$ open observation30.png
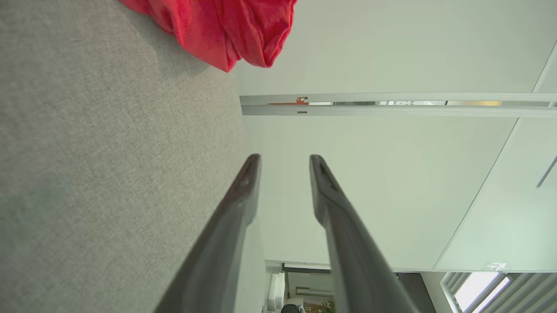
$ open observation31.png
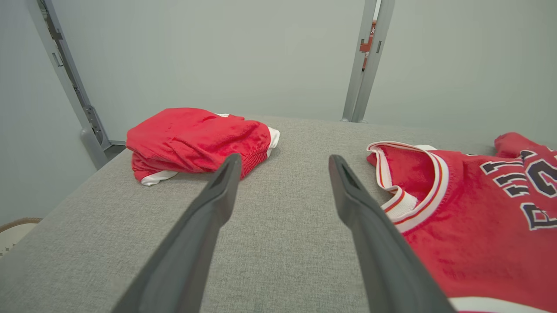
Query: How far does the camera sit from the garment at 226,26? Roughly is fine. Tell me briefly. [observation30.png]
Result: Around 7 in.
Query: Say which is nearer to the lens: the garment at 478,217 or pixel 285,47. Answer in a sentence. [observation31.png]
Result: The garment at 478,217 is nearer.
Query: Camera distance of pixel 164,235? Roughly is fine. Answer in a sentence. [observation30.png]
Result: It's roughly 8 in from the lens.
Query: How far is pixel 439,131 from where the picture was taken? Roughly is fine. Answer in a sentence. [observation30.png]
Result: Its depth is about 29 in.
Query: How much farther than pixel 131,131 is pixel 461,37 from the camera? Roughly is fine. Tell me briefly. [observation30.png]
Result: 16 in more distance.
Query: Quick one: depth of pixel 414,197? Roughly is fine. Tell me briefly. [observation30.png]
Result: 36 in or so.
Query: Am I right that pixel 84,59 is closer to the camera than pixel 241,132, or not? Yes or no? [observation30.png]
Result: yes
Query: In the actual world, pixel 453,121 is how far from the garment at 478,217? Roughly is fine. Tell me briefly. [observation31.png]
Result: Around 27 in, point to point.
